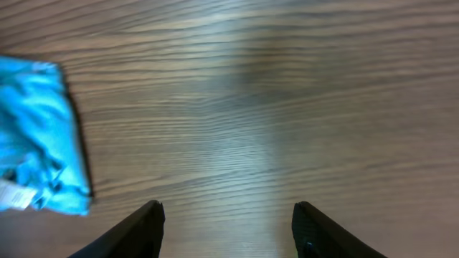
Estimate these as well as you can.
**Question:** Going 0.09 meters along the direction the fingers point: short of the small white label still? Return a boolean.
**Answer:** True

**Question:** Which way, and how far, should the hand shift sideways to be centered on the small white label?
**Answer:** Left 0.241 meters

